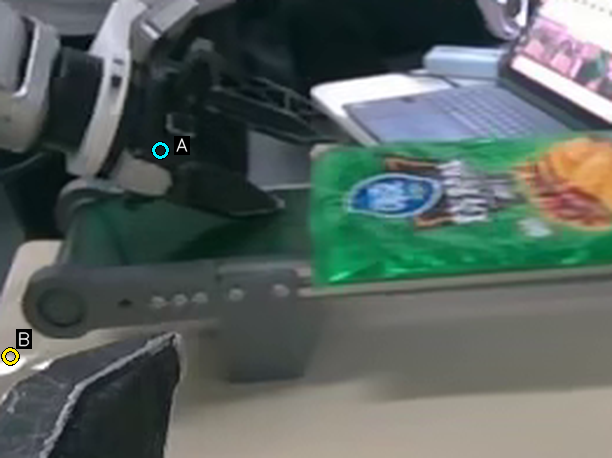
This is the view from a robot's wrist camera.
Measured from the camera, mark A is 46 centimetres away.
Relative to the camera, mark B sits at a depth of 52 centimetres.
